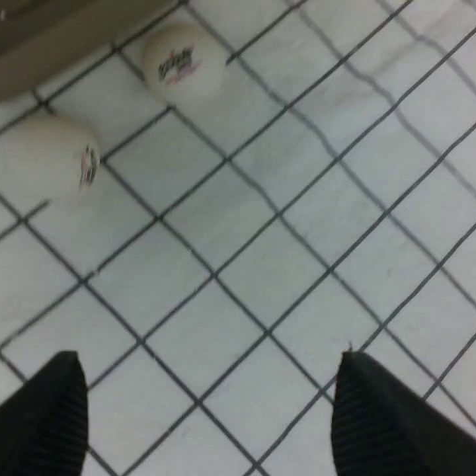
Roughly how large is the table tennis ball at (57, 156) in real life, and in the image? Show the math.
True size ≈ 4.6 cm
Opposite edges: (4, 156), (100, 156)
Size in pixels = 100 - 4 = 96 px
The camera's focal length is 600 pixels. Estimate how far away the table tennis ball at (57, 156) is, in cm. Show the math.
Depth = focal length * true size / size in pixels = 600 * 4.6 / 96 = 28.8 cm
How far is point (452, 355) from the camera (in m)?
0.324
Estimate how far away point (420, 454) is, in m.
0.081
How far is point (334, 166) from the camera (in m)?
0.333
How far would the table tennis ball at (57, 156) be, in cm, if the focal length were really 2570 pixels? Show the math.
Depth = focal length * true size / size in pixels = 2570 * 4.6 / 96 = 123.1 cm
